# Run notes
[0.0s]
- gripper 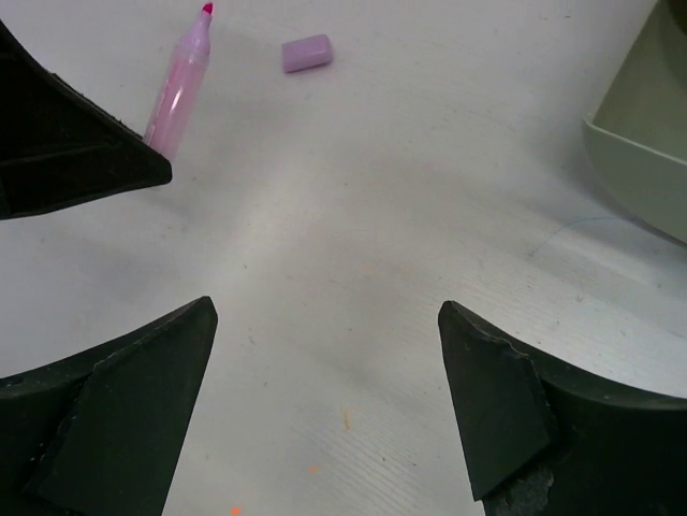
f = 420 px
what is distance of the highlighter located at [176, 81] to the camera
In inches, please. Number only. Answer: 8.5
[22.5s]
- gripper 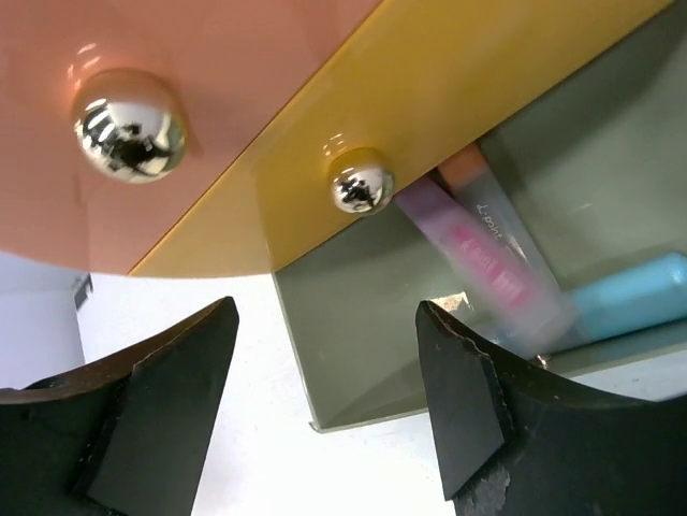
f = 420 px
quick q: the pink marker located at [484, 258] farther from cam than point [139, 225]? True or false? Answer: true
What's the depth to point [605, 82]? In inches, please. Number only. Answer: 6.5
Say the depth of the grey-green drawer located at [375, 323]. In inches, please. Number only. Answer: 9.8
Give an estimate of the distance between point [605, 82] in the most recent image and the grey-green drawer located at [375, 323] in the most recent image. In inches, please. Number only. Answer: 6.3
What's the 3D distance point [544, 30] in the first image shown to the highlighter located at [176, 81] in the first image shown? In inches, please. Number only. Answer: 10.8
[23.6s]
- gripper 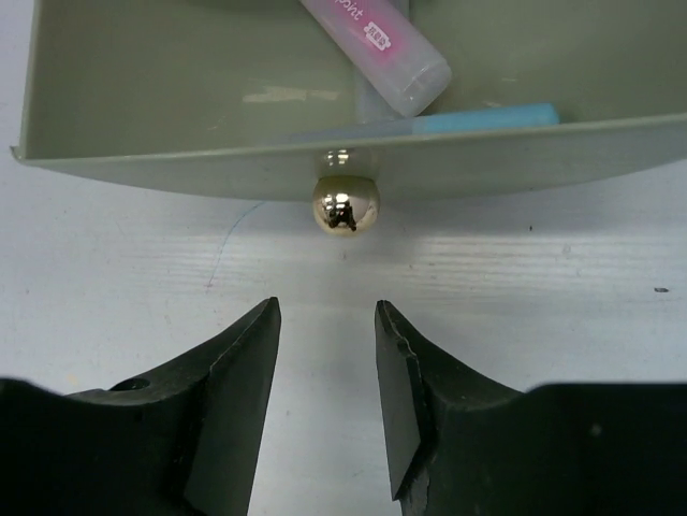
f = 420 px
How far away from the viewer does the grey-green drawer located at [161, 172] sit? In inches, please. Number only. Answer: 5.4
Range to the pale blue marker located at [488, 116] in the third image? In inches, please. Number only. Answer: 5.0
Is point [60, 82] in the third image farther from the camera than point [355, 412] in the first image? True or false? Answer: false
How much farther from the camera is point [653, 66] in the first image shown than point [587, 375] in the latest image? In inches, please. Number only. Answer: 2.7
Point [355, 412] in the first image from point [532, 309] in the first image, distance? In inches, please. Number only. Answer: 5.3
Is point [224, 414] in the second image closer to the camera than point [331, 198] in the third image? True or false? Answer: false
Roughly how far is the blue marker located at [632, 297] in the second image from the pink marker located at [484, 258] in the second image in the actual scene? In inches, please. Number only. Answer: 2.6
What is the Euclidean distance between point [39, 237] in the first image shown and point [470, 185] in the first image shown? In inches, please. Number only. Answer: 14.8
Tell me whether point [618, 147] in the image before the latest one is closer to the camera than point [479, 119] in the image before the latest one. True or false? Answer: false
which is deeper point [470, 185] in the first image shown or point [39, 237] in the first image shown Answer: point [39, 237] in the first image shown
